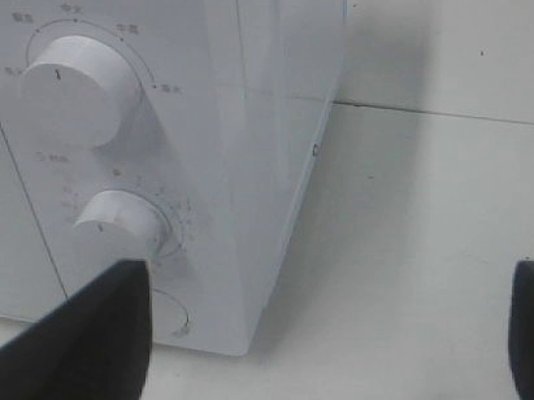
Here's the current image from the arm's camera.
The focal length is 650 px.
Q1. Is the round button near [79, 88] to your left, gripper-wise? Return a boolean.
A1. true

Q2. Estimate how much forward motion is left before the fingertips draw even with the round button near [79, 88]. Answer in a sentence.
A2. The round button near [79, 88] lies ahead of the gripper tips, along the gripper axis, by 4.4 in.

